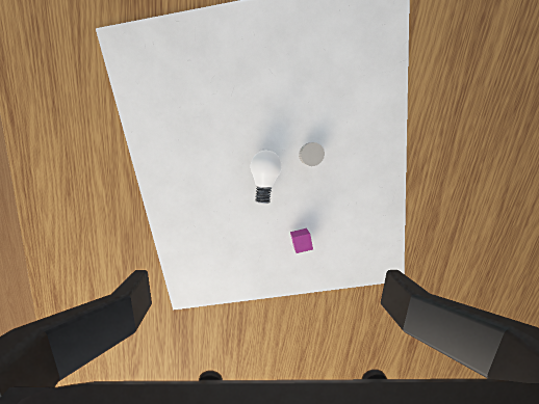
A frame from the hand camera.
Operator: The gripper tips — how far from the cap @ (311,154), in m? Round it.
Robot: Around 0.31 m.
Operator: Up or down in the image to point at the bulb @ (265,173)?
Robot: Up.
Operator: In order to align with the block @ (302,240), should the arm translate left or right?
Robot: Right.
